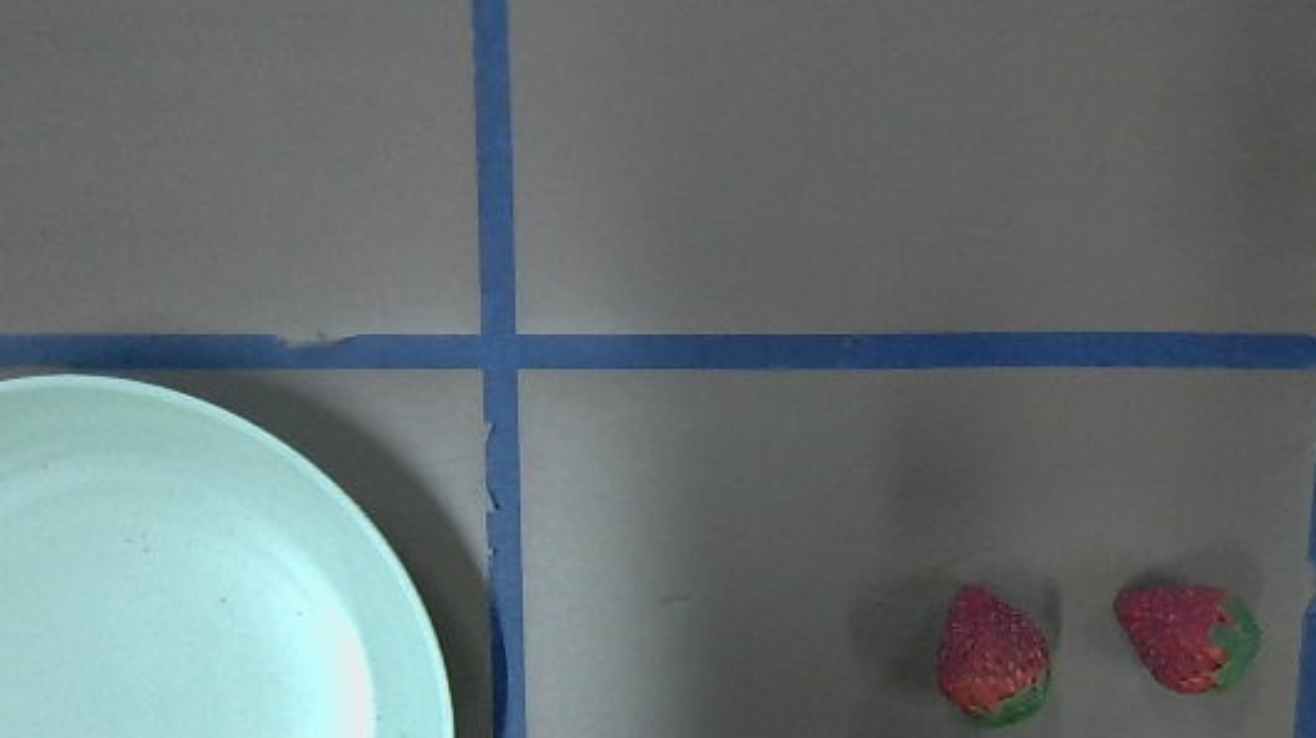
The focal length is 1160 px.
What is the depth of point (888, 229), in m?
0.32
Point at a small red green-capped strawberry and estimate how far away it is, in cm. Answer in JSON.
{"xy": [995, 659], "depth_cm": 31.3}
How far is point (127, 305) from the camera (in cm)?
32.6
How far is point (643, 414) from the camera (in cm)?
33.0
